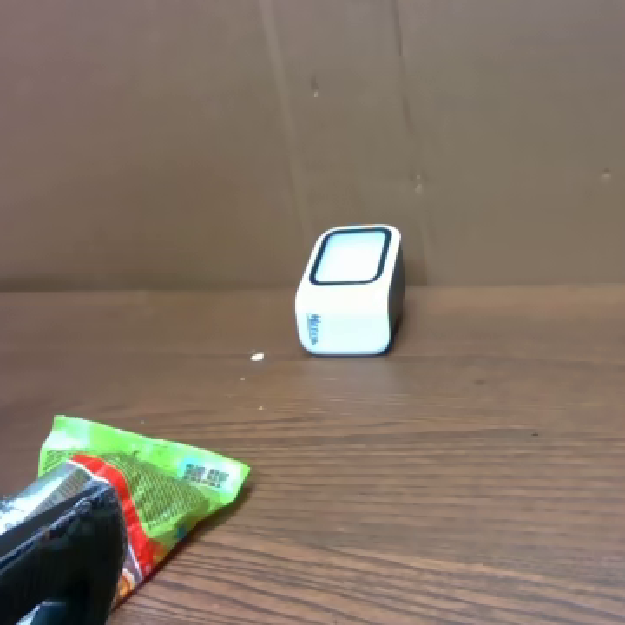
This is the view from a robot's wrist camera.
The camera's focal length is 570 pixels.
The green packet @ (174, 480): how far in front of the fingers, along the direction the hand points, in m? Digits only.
0.208
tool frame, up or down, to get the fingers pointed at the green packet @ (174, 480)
down
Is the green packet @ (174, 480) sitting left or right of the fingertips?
left
